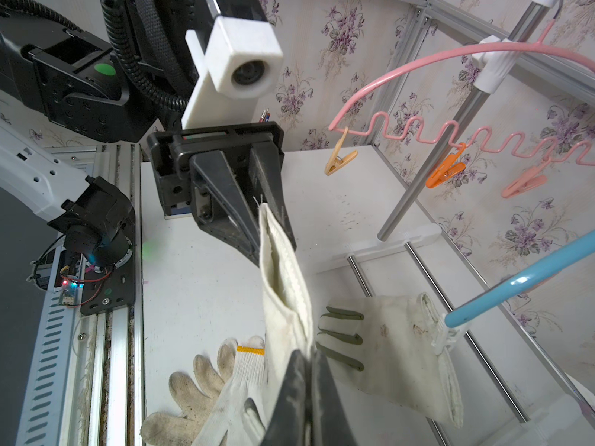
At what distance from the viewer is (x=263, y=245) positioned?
12.7cm

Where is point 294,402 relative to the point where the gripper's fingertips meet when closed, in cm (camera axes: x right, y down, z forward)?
(-0.4, -0.4, -2.6)

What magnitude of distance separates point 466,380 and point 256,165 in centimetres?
53.4

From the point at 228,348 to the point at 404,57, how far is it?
0.82 meters

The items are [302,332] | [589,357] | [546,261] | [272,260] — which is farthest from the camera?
[589,357]

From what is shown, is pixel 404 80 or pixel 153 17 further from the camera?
pixel 404 80

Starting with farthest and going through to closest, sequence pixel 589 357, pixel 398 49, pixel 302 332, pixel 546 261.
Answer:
pixel 398 49
pixel 589 357
pixel 546 261
pixel 302 332

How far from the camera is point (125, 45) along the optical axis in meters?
0.17

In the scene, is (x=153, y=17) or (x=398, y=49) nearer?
(x=153, y=17)

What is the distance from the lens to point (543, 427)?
399 mm

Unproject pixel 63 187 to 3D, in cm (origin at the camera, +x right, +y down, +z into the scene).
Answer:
(-29.3, -4.2, 32.3)

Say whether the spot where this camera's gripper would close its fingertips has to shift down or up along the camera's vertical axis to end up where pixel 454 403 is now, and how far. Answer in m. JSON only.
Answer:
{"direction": "down", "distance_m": 0.128}

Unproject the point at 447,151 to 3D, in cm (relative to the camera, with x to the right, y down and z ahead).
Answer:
(22.8, -10.2, 37.3)

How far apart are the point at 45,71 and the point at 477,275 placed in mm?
793

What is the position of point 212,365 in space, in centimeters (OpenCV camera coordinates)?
(-13.0, 20.6, 39.3)

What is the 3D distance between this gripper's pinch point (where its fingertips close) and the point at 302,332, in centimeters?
1.1

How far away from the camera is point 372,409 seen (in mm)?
396

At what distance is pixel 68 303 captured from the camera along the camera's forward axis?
1.298 ft

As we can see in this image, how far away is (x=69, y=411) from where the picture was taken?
0.34 meters

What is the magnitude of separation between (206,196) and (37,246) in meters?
0.48

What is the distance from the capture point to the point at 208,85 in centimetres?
15.1

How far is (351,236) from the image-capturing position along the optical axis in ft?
1.99

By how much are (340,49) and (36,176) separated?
2.243 ft

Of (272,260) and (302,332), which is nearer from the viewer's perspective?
(302,332)

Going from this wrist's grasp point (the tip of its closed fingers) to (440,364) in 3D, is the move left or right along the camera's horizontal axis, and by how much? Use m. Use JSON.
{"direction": "right", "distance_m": 0.164}

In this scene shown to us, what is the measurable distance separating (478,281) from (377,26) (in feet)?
2.19

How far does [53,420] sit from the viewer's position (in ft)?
1.07
